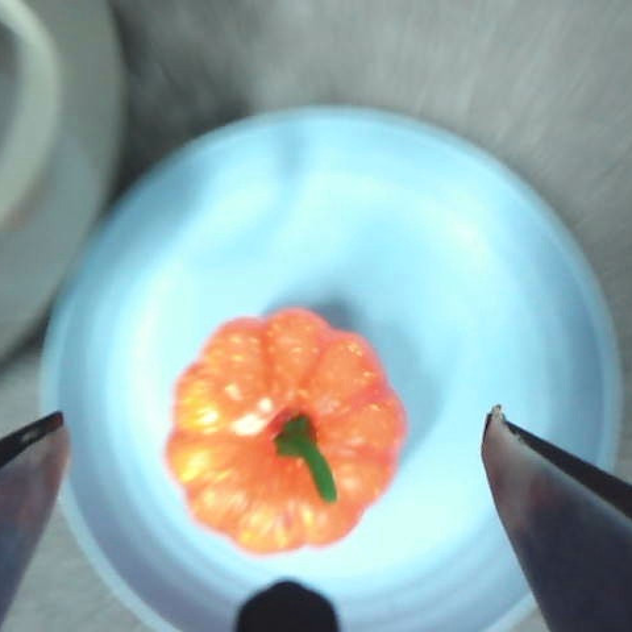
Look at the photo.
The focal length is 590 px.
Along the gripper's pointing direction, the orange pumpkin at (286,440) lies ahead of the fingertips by 1.3 in.
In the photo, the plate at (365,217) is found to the right of the gripper.
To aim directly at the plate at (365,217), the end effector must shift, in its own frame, up.
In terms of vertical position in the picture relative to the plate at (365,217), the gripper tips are further down.
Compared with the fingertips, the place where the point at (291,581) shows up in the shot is lower.
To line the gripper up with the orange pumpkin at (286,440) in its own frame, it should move 0.1 in right and 1.0 in down.
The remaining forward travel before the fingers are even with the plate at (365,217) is 4.5 in.
